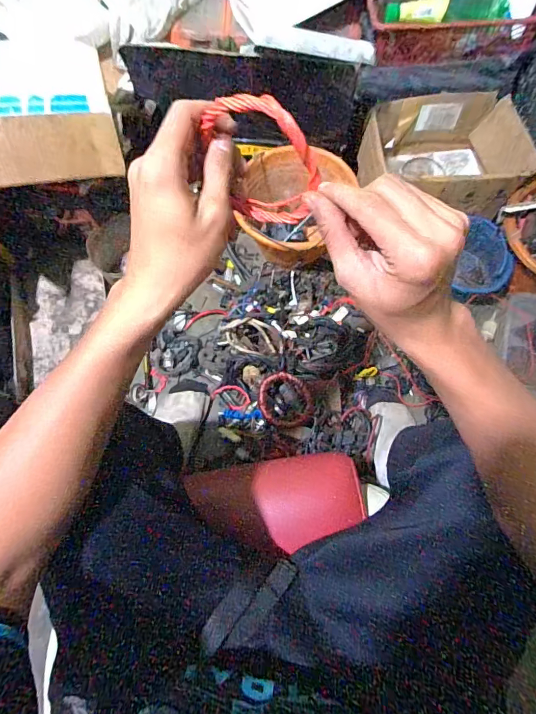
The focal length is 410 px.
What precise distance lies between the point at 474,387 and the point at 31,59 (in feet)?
2.89

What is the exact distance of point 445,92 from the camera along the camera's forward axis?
2.807 ft

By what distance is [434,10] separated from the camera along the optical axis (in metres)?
0.76

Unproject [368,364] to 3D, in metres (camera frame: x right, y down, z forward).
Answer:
(0.201, 0.015, 0.814)

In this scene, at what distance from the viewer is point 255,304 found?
83.1cm

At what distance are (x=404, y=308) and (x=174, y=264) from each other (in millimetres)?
151

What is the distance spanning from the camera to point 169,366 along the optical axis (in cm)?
87.1

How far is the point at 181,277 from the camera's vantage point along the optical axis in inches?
10.64

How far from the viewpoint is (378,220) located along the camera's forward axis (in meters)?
0.23

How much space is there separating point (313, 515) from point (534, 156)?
2.590 ft

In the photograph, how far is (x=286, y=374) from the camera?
2.501ft

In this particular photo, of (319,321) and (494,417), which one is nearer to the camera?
(494,417)

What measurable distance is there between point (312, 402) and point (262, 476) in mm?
206

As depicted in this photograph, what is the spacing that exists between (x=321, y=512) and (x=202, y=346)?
0.45 m

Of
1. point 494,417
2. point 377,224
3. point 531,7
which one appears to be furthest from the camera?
point 531,7

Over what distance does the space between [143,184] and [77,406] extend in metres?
0.15

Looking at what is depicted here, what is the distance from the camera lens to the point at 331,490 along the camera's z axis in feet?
1.93

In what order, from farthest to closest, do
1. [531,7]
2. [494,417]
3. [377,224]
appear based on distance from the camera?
[531,7] > [494,417] > [377,224]

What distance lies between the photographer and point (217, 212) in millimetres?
267

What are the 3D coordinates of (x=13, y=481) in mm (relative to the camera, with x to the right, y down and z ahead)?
(-175, 86, 280)

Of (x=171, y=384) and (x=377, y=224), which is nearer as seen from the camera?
(x=377, y=224)

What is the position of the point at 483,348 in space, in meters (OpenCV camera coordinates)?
(0.156, -0.006, 0.293)
